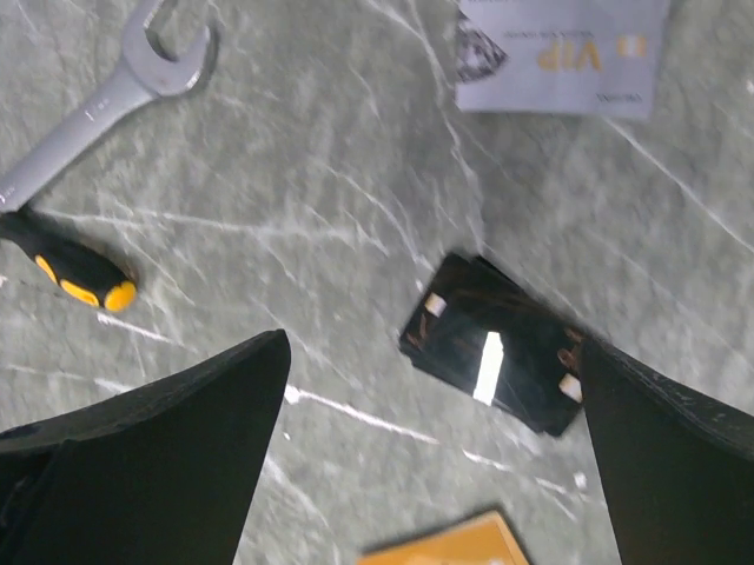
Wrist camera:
Prompt: To move the black card located at (x=494, y=344) toward the middle of the image, do I slide it left or right?
Response: left

Prompt: When adding a border on one side to centre the black card located at (x=494, y=344), which side gets the border, left or right?
Response: right

